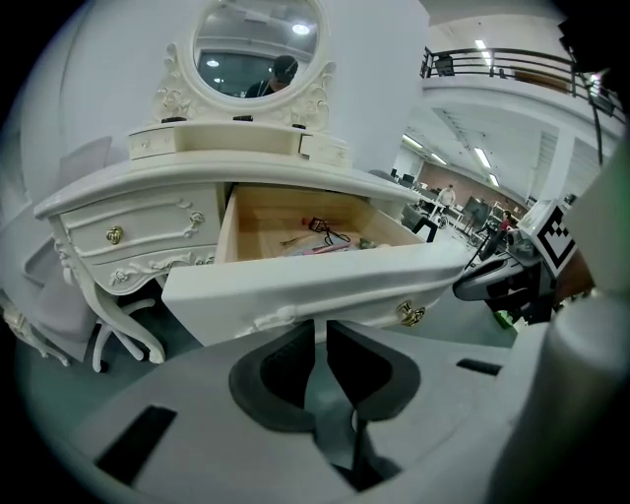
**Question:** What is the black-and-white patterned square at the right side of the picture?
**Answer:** A printed square marker

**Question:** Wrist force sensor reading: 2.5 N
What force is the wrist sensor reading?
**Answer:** The wrist force sensor reads 2.5 N.

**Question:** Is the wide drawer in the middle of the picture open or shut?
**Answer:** It is open

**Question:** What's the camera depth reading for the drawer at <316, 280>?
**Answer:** 10.0 cm

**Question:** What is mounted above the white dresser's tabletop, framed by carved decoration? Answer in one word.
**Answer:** Mirror

